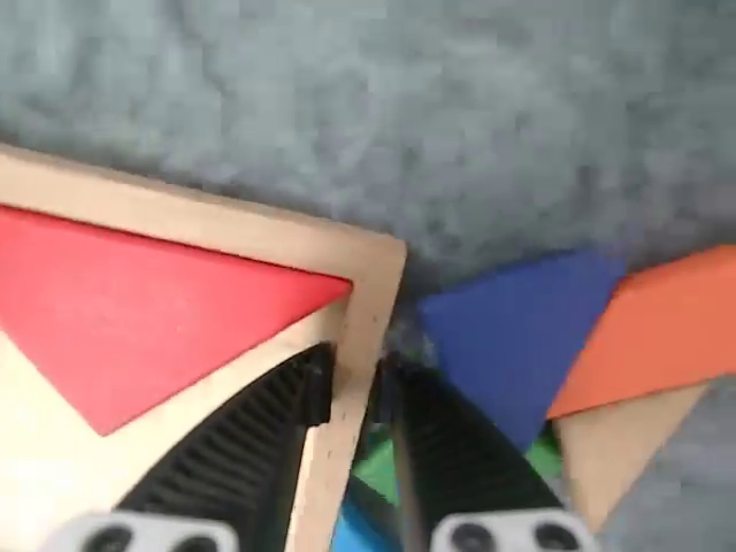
> How much depth separates the surface at (575, 441) from the surface at (85, 461)? (in mm) Tell me briefly.
By about 27 mm.
> Looking at this photo, what's the depth of the surface at (544, 45)? (in mm) Tell me briefly.
The depth is 99 mm.
> Please verify whether the lens is less than 50 mm from the surface at (105, 217).
No.
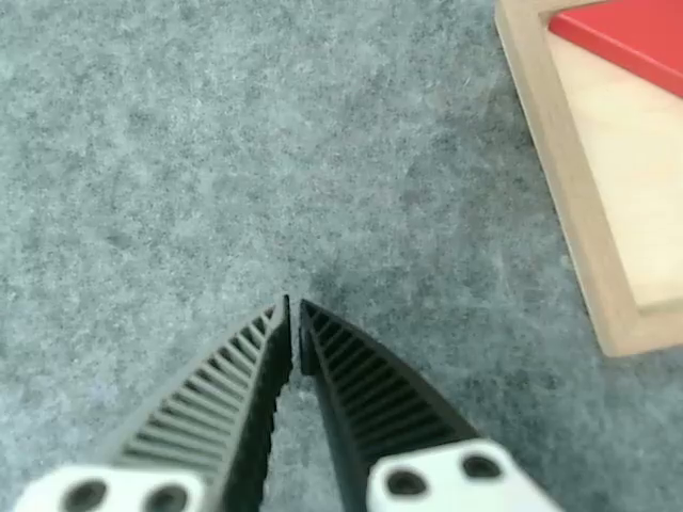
> How much depth separates the surface at (279, 338) from the surface at (327, 239)? (in mm) Tell me briefly.
By about 40 mm.
> Looking at this photo, what's the depth of the surface at (310, 491)? (in mm) Tell me briefly.
The depth is 144 mm.
> Please verify whether the lens is less than 100 mm from the surface at (240, 214).
No.
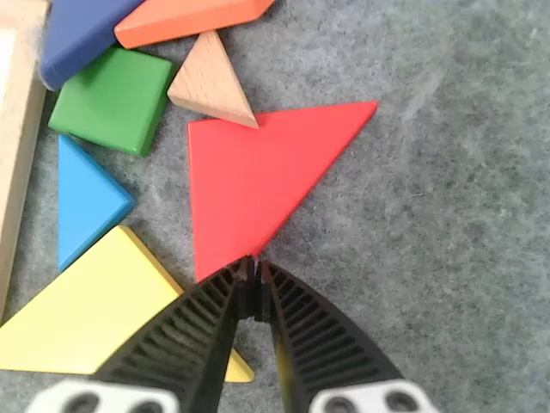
> Looking at this photo, what's the depth of the surface at (289, 137)? (in mm) Tell me briefly.
The depth is 136 mm.
> Please verify whether the lens is less than 60 mm from the surface at (325, 157).
No.
